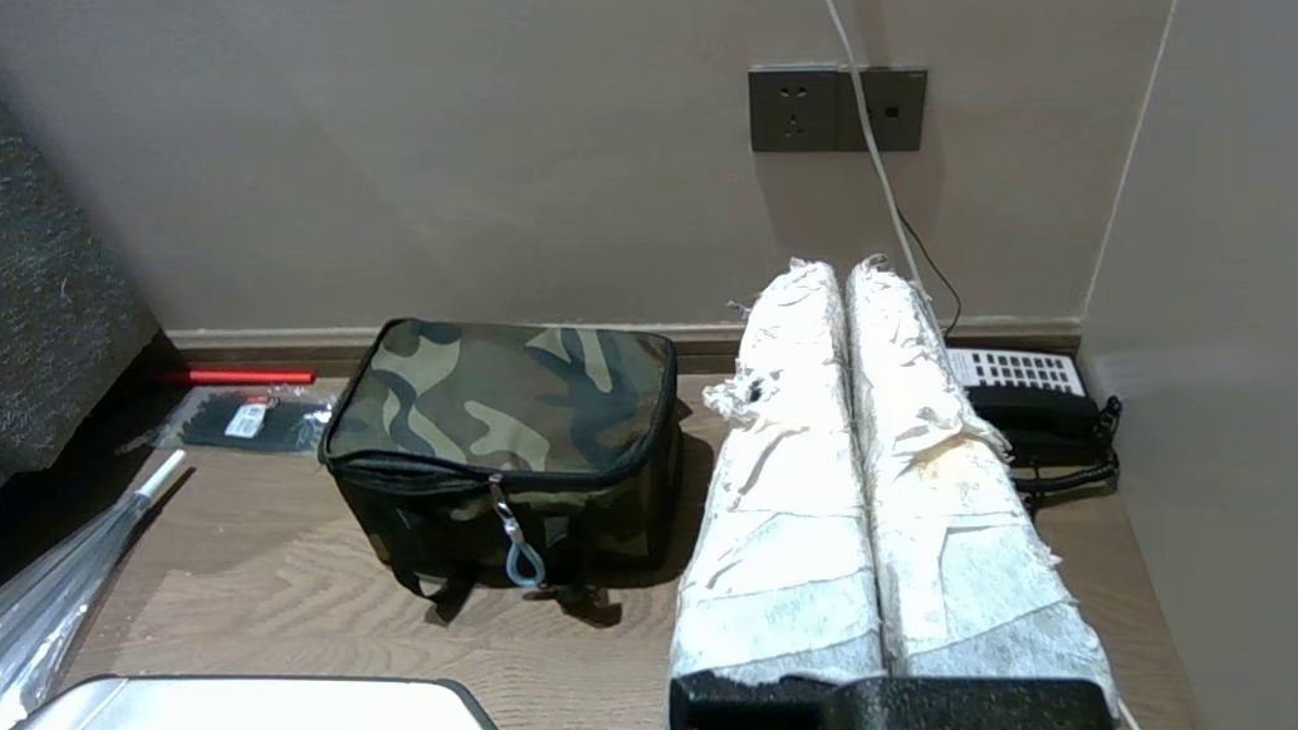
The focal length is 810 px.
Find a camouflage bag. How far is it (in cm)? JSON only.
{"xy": [496, 455], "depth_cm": 74.6}
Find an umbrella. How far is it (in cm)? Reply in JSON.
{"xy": [21, 625], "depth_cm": 77.5}
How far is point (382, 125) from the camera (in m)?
0.826
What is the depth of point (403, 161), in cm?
85.7
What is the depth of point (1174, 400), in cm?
76.5
